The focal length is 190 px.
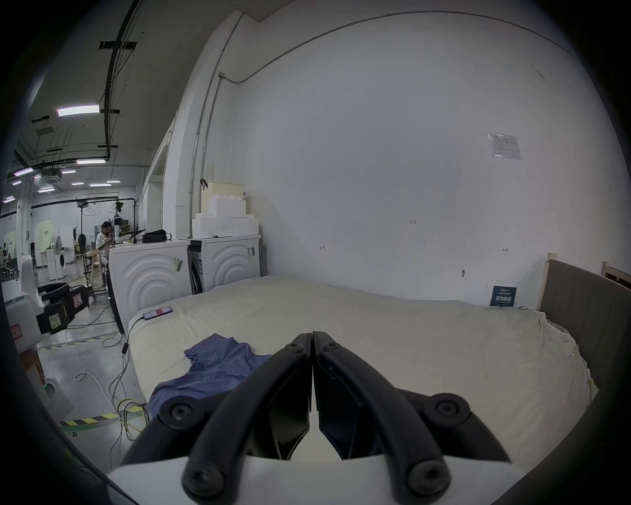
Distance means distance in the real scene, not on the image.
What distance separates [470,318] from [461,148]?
3.149 feet

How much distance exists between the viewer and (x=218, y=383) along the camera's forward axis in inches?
14.94

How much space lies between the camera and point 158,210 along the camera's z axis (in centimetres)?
357.3

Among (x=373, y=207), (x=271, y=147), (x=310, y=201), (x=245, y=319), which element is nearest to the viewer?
(x=245, y=319)

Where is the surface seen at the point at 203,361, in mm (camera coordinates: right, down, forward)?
(-349, 337, 448)

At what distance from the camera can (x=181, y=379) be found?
34.6cm

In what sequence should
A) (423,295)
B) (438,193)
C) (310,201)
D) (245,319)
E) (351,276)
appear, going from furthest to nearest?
1. (310,201)
2. (351,276)
3. (423,295)
4. (438,193)
5. (245,319)

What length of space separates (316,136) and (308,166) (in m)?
0.264

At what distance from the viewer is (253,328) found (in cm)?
69.5

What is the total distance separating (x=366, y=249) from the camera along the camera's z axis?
1.214 meters

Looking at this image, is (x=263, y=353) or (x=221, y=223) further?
(x=221, y=223)

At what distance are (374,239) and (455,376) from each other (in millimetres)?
934

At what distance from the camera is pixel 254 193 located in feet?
5.881

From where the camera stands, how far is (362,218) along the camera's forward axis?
47.70 inches

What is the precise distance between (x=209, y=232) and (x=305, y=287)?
2.676ft

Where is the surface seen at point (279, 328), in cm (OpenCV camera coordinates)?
(-14.5, 30.4, 70.4)

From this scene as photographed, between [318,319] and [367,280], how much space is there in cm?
56.5

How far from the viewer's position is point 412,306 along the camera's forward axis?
0.874m

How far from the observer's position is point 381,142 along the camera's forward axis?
1.058 m

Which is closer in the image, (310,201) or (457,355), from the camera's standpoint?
(457,355)

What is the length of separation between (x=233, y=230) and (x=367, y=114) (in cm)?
137.4

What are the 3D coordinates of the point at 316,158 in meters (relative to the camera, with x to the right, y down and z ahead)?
(0.004, -0.742, 1.349)

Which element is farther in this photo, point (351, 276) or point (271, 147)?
point (271, 147)
